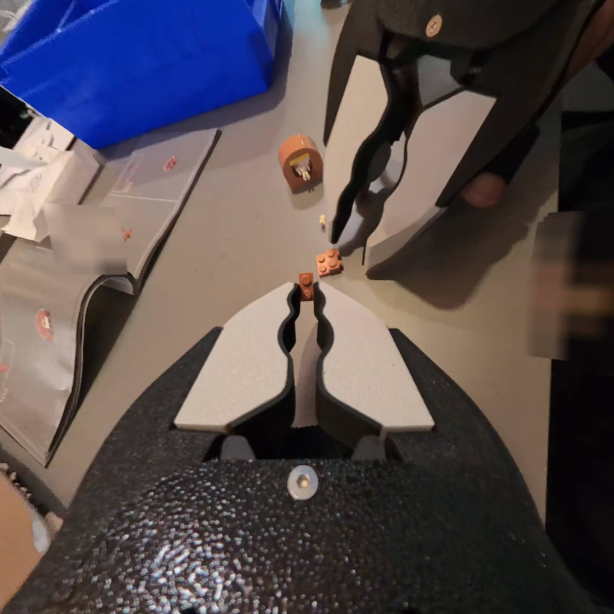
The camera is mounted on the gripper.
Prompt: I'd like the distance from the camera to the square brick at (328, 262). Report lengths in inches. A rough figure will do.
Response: 7 inches

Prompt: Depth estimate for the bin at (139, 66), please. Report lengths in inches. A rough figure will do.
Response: 10 inches

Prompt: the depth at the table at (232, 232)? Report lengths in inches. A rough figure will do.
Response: 9 inches

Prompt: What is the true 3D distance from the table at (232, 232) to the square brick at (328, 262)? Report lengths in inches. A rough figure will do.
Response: 4 inches

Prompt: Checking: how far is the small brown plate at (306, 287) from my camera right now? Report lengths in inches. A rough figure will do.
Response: 5 inches

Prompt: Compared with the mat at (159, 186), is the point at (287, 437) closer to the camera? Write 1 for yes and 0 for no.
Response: 1

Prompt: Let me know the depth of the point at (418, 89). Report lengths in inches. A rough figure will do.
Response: 6 inches

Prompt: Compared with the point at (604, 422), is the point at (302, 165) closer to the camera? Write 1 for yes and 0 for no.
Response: 0

